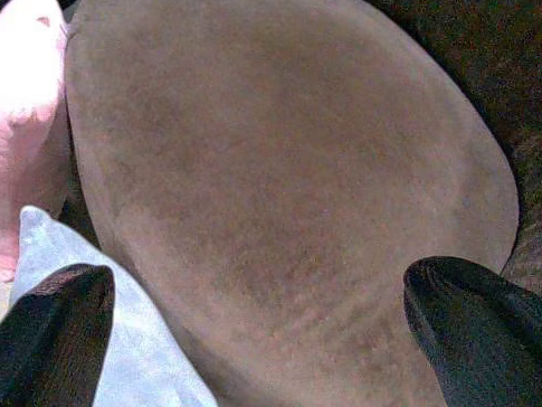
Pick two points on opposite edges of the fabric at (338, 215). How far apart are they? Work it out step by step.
Real size ≈ 48.9 cm
Endpoints: (91, 215), (516, 215)
Size in pixels = 516 - 91 = 425 px
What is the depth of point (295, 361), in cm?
40.5
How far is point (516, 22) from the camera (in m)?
0.555
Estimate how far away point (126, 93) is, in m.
0.488
